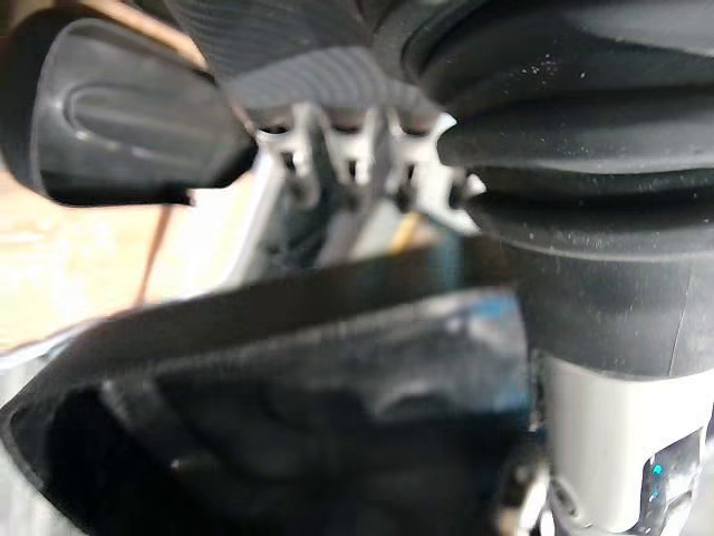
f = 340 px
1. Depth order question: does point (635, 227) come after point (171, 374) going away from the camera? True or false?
false
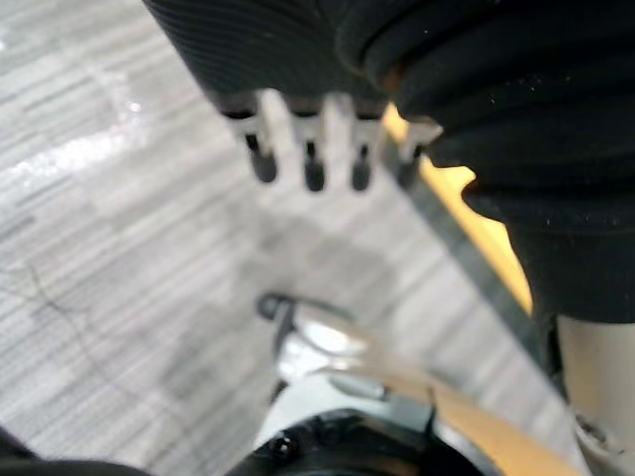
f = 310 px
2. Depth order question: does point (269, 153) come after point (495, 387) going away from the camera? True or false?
false
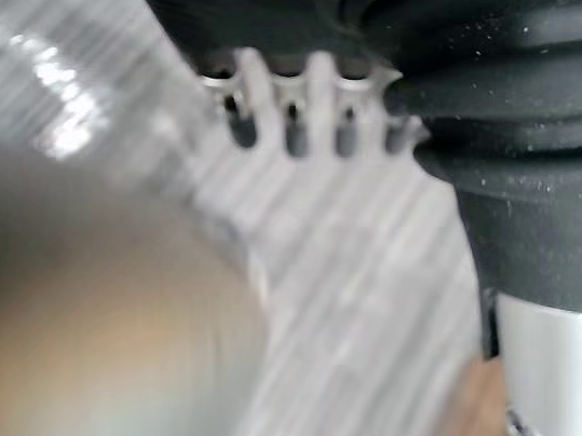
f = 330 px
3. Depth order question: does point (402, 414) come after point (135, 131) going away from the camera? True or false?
true
